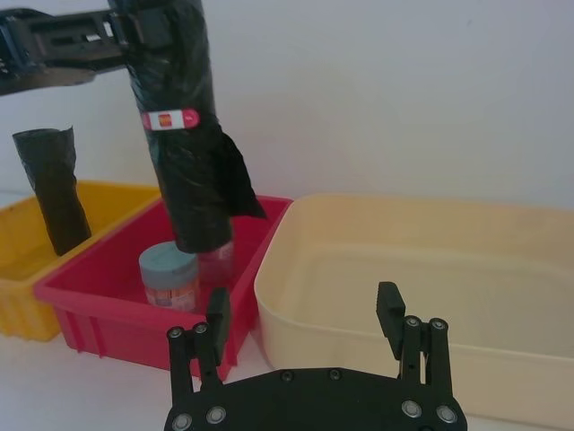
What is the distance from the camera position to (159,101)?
0.797 ft

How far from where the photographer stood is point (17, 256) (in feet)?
1.468

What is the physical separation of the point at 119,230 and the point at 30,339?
0.130 meters

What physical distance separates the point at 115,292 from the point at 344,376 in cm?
34.3

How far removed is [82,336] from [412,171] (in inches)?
16.65

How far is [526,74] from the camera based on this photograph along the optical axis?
395 millimetres

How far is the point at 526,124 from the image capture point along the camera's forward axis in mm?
420

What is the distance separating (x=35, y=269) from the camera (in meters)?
0.434

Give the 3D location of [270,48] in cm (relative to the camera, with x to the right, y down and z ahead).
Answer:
(-2.3, -21.4, 44.9)

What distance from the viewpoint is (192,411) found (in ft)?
0.333

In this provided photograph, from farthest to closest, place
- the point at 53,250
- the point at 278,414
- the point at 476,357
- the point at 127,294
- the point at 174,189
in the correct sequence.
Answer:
the point at 53,250 → the point at 127,294 → the point at 174,189 → the point at 476,357 → the point at 278,414

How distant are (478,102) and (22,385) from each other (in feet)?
1.775

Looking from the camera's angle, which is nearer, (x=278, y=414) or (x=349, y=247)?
(x=278, y=414)

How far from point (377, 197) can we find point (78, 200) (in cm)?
38.3

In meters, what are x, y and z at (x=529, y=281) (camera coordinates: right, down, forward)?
(0.283, 0.077, 0.410)

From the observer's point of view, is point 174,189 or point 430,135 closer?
point 174,189

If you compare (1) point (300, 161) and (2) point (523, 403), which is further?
(1) point (300, 161)

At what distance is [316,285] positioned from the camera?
0.414m

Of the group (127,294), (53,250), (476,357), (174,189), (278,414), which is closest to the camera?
(278,414)

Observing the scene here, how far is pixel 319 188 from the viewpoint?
0.525 meters

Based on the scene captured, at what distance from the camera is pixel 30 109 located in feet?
1.865

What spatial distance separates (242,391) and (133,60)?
8.60 inches

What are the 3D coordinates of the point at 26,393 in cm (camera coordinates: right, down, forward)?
(-21.5, 14.6, 28.6)
